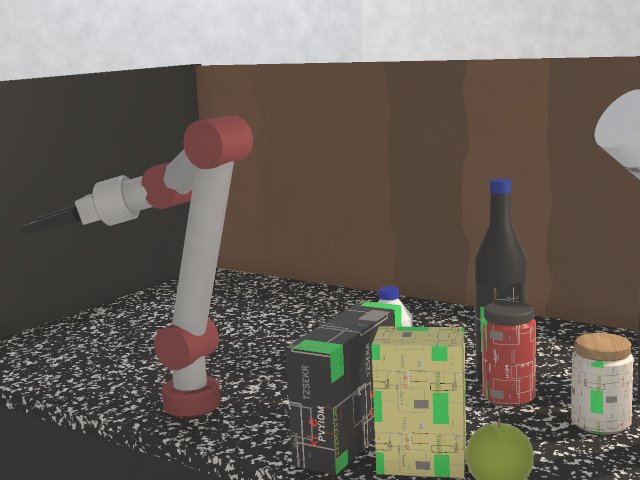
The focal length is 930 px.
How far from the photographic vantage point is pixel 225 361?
1.53 meters

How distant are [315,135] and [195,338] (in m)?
0.71

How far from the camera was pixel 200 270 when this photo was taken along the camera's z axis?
126.5 centimetres

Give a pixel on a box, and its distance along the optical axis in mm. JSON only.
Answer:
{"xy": [335, 387], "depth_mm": 1108}

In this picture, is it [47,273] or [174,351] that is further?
[47,273]

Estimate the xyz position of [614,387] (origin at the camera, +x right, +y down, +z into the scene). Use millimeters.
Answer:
(373, 187, 1178)

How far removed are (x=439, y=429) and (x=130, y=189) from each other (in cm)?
58.9

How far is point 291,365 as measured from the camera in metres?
1.12

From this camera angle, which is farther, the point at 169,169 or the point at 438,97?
the point at 438,97

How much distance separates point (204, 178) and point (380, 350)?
1.095 ft

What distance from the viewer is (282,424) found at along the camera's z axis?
1.28 meters

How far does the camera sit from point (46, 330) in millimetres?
1741

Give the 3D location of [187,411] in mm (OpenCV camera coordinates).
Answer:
(-187, 242, 1309)

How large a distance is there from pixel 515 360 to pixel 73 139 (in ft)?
3.21

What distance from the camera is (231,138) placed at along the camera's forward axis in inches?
47.13

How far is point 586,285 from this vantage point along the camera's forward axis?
5.304 feet

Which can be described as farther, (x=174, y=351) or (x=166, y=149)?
(x=166, y=149)

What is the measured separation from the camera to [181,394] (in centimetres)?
130.9
